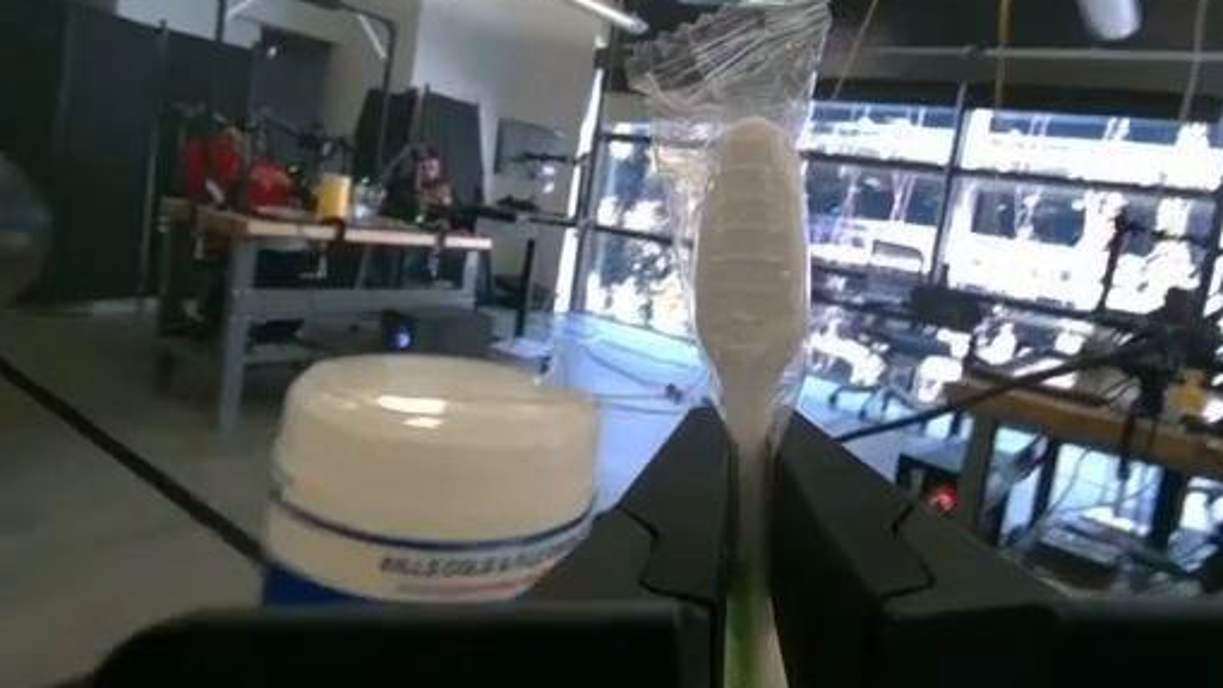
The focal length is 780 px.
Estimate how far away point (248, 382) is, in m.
3.734
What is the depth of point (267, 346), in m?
3.529
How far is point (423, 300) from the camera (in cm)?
372.4
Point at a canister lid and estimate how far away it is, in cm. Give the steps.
Position in the image: (435, 437)
Edge pixels: (282, 434), (592, 462)
Apparent size = √((592 − 282)² + (462 − 434)²) = 311 px
Physical size ≈ 9.7 cm
Depth = focal length × physical size ÷ apparent size = 780 × 9.7 ÷ 311 = 24.3 cm
